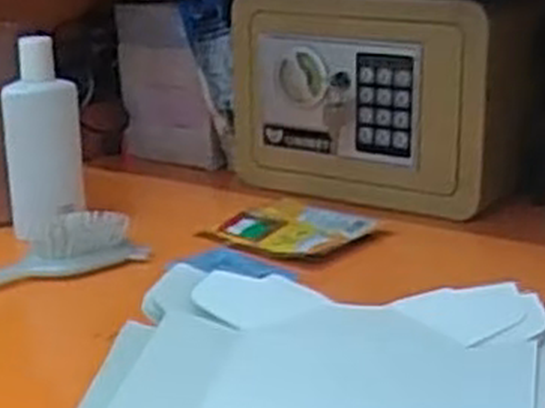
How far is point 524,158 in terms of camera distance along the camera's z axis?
2.731 feet

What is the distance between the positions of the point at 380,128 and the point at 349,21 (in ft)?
0.283

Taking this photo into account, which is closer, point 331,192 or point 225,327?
point 225,327

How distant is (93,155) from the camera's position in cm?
98.1

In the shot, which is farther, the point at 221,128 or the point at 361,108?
the point at 221,128

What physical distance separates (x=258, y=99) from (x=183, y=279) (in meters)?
0.350

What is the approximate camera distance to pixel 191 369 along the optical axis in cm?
45.6

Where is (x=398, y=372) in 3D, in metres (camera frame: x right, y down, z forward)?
(0.057, 0.076, 0.448)

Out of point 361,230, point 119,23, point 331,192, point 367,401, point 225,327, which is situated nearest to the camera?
point 367,401

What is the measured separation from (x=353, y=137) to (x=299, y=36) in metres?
0.093

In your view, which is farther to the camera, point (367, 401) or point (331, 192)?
point (331, 192)

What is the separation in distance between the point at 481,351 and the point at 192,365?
0.131 m

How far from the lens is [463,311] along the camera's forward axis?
479 mm

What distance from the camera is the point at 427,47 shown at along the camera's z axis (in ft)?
2.434

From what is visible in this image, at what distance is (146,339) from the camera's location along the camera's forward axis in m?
0.471

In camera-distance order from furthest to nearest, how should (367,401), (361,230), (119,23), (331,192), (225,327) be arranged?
(119,23), (331,192), (361,230), (225,327), (367,401)

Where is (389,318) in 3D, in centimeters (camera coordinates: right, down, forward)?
(5.8, 5.7, 49.1)

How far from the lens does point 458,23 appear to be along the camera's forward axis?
0.721 metres

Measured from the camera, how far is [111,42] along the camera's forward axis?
3.165 feet

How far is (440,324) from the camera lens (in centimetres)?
47.6

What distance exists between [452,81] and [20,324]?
385 millimetres

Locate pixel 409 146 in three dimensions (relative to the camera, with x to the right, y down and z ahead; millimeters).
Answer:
(105, -45, 769)

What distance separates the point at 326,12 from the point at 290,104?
0.080m
